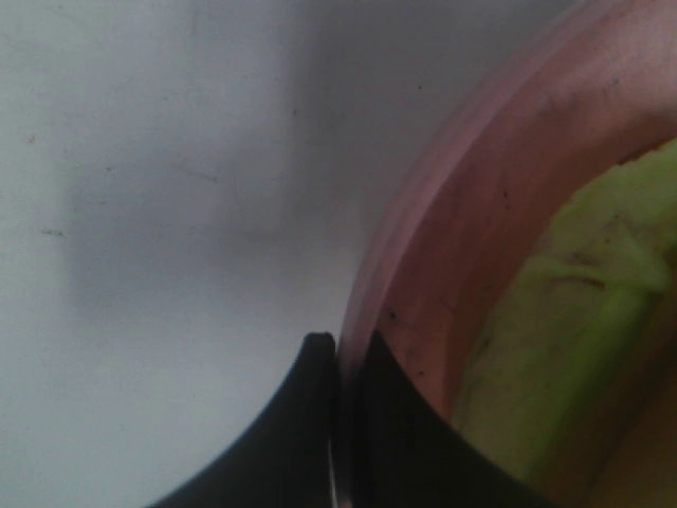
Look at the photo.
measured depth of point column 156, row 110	0.147 m
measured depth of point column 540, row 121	0.123 m
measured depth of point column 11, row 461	0.167 m
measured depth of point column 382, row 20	0.158 m
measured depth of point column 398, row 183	0.175 m
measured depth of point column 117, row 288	0.159 m
